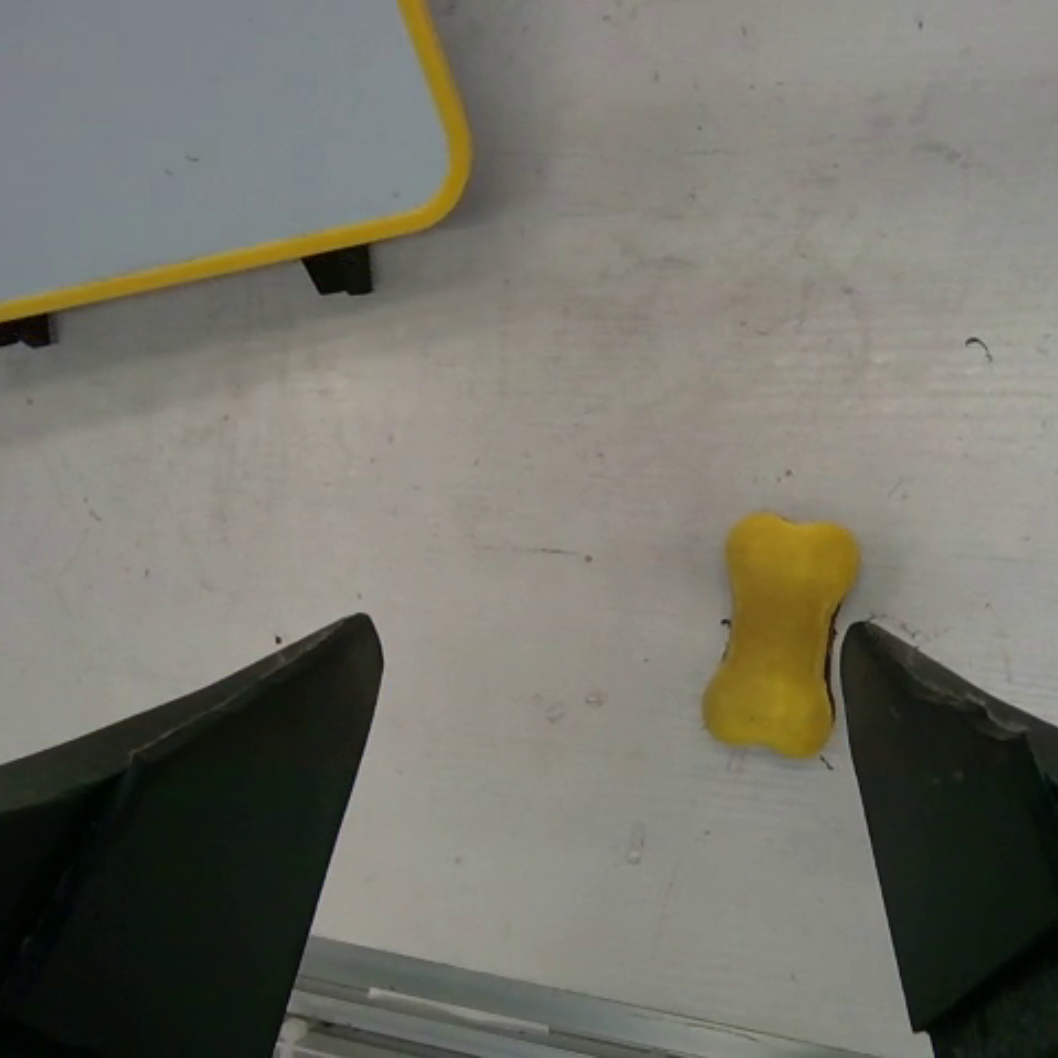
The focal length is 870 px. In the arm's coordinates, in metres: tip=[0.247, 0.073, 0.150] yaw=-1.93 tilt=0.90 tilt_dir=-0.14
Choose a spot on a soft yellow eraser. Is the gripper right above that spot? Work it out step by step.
Soft yellow eraser: at (792, 571)
Going straight down, the gripper lands at: (728, 589)
Error right in the image ≈ 0.020 m
Error up in the image ≈ 0.006 m
Image right, in the arm's axes = (cos(yaw), sin(yaw)) = (cos(-1.93), sin(-1.93)) = (-0.352, -0.936)
Image up, in the arm's axes = (-sin(yaw), cos(yaw)) = (0.936, -0.352)
Move = error right * image right + error up * image up = 0.020 * (-0.352, -0.936) + 0.006 * (0.936, -0.352) = (-0.001, -0.021) m
Target = tip + move = (0.247, 0.073) + (-0.001, -0.021) = (0.246, 0.052) m
Distance to move = sqrt((-0.001)^2 + (-0.021)^2) = 0.021 m
Lined up (within 0.02 m)? 0.021 >= 0.02, so no
